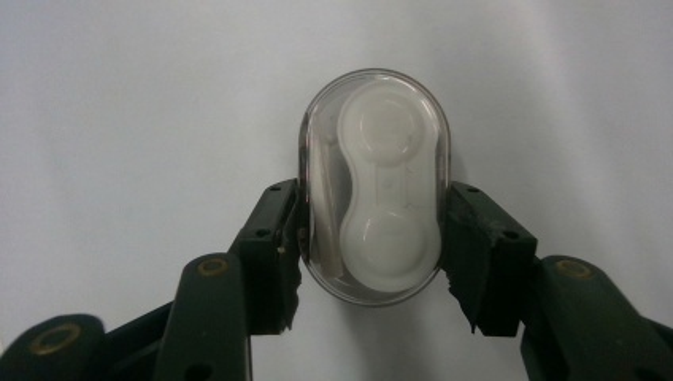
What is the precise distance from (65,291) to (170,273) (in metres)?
0.044

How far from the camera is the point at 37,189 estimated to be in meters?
0.140

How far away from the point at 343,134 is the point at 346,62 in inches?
2.68

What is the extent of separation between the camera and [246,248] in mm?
73

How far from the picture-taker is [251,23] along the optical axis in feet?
0.452

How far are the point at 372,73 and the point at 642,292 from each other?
130 mm

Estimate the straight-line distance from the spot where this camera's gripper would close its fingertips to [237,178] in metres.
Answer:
0.055

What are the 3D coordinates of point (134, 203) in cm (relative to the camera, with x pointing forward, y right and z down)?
(13.8, -8.1, 0.5)

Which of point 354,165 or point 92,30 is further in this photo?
point 92,30

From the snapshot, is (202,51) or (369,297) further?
(202,51)

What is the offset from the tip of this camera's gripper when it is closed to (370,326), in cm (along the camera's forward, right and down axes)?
(1.8, 0.4, 4.3)

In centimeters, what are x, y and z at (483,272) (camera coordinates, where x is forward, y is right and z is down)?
(7.3, 3.2, 1.7)

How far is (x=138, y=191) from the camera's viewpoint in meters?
0.138

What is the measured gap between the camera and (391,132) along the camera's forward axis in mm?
78

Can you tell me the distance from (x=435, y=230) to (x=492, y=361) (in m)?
0.080

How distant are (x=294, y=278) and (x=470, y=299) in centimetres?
4.2

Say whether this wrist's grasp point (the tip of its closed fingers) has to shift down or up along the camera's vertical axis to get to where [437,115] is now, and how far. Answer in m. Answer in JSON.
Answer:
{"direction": "up", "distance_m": 0.026}

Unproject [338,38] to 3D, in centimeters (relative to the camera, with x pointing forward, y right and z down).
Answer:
(13.6, 0.2, -6.0)

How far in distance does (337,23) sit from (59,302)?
0.158 metres

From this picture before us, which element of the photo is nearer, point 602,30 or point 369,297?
point 369,297

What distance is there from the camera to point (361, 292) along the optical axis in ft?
0.275

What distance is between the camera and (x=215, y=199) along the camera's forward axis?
136 mm

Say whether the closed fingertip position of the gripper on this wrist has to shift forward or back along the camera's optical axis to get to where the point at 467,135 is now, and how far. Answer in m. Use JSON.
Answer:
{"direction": "forward", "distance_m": 0.019}

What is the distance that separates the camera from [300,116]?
0.444 feet

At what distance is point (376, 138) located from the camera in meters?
0.078
